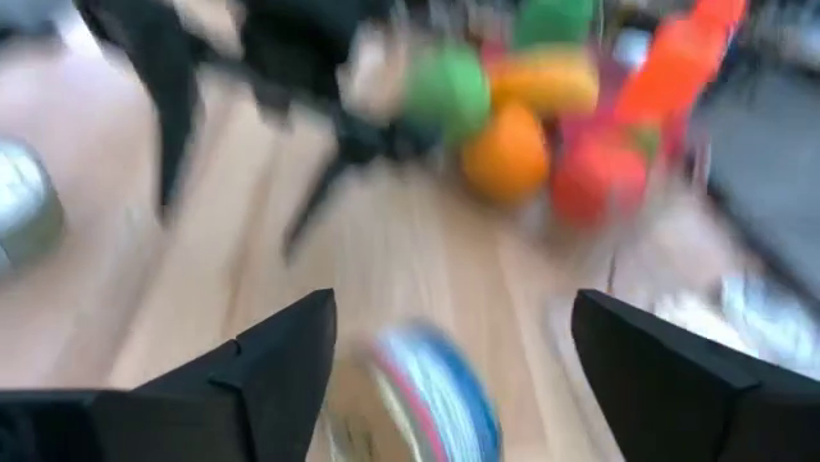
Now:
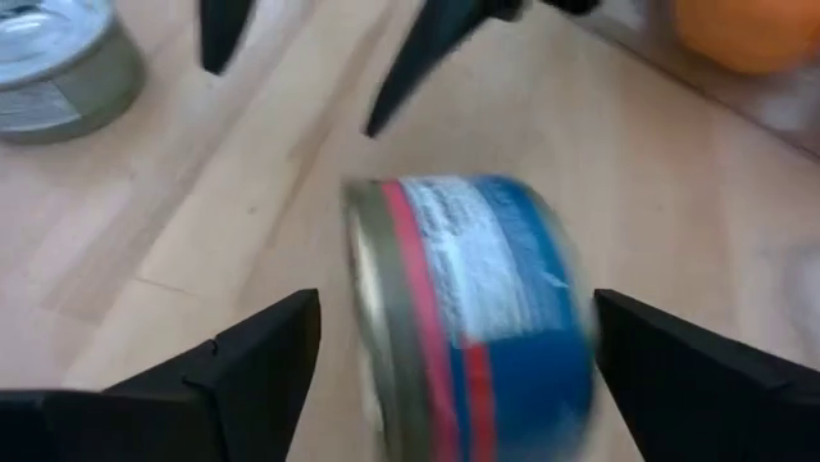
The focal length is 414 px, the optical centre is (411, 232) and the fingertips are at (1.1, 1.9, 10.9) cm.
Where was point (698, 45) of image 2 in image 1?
[477, 179]
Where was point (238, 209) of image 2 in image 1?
[188, 327]
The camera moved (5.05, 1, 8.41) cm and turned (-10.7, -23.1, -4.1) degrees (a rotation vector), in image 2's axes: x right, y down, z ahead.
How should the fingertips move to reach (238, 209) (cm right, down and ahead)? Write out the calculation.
Match in image 1: (188, 327)
Lens distortion: small
Corrected for the turn = (188, 327) rotated by (10.7, 23.1, 4.1) degrees = (373, 233)
Parallax in x = 373 − 238 = 135 px
Pixels from centre = 373 − 411 = -38 px
Depth = (focal length × move right − pixels from centre × move ahead) / parallax = (414 × 5.05 − (-38) × 8.41) / 135 = (2090.7 − (-319.58)) / 135 = 2410.28 / 135 = 17.9 cm
Right of the camera = (x − centre x) × depth / focal length = (238 − 411) × 17.9 / 414 = -7.5 cm
Down from the camera = (y − centre y) × depth / focal length = (209 − 232) × 17.9 / 414 = -1.0 cm
Offset = (right, down, depth) − fingertips = (-7.5, -1.0, 17.9) − (1.1, 1.9, 10.9) = (-8.6, -2.9, 7.0) cm
Between the fingers? no
